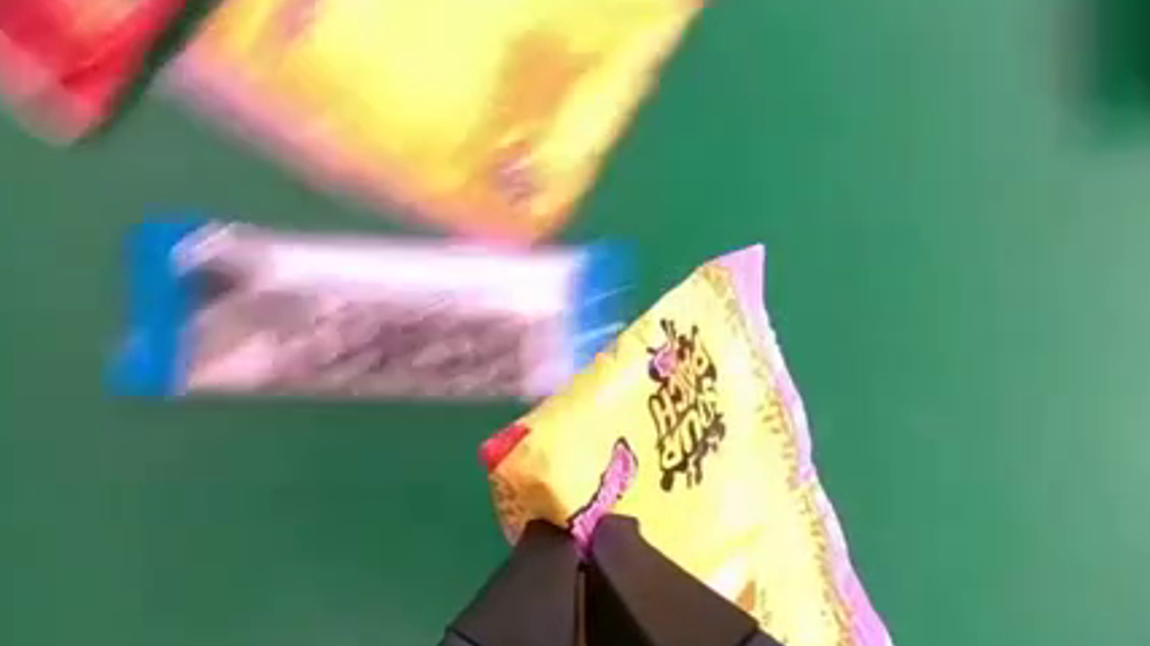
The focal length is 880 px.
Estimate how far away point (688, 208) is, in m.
0.19
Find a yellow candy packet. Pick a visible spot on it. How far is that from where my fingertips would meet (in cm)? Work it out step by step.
Where the fingertips would meet: pixel (588, 556), depth ≈ 10.9 cm
Yellow candy packet: pixel (429, 52), depth ≈ 17.0 cm
Ahead = object depth − fingertip depth = 17.0 − 10.9 = 6.1 cm
Right of the fingertips ≈ -2.5 cm
Down from the fingertips ≈ -8.8 cm
Straight-line distance = √(ahead² + right² + down²) = √(6.1² + (-2.5)² + (-8.8)²) = 11.0 cm
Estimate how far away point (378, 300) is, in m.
0.17
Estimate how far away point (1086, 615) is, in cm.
19.9
